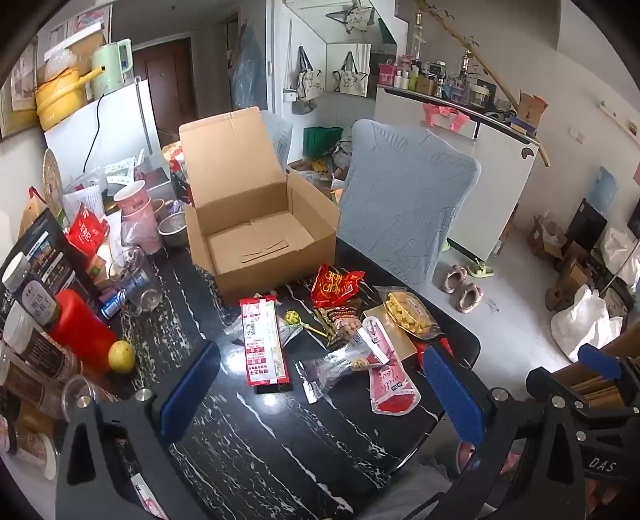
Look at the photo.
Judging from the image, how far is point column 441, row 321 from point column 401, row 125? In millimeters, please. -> about 1532 mm
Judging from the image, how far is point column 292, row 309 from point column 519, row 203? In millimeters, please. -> about 2561 mm
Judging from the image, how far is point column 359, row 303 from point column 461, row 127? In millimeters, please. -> about 1315 mm
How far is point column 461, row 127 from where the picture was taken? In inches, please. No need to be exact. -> about 42 in
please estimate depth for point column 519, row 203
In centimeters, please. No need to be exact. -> about 178 cm
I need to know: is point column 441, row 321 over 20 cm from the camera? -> yes
